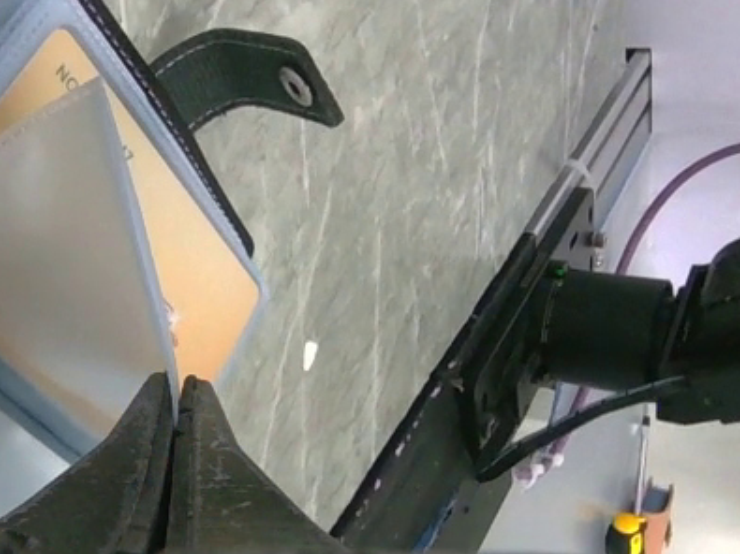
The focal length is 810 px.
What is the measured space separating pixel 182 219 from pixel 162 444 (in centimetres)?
8.1

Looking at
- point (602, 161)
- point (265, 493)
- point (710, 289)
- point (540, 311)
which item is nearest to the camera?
point (265, 493)

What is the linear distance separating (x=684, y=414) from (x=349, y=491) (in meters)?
0.193

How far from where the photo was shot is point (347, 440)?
302 mm

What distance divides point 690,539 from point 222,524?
1.164 metres

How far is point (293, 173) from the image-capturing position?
0.247 metres

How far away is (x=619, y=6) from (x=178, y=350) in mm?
489

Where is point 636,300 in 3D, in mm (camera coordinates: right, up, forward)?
(130, -12, 436)

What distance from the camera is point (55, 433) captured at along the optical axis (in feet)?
0.530

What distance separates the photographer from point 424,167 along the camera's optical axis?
33.2 cm

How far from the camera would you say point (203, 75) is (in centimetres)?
19.6

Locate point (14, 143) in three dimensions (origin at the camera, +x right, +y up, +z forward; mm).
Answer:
(-65, 25, 140)

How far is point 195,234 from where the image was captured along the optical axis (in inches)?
7.01

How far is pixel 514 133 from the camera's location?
42.1 centimetres

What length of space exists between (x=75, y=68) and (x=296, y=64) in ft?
0.195

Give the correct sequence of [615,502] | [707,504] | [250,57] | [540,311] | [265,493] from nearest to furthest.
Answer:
[265,493], [250,57], [540,311], [615,502], [707,504]

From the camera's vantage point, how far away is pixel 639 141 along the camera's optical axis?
66.3cm

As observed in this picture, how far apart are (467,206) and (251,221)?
16.6 cm

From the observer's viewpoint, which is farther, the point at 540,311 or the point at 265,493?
the point at 540,311

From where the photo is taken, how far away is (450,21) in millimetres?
336

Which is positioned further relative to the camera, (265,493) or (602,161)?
(602,161)

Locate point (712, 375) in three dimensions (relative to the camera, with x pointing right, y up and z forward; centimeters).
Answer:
(15.2, -4.5, 39.8)

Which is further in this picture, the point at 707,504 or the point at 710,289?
the point at 707,504
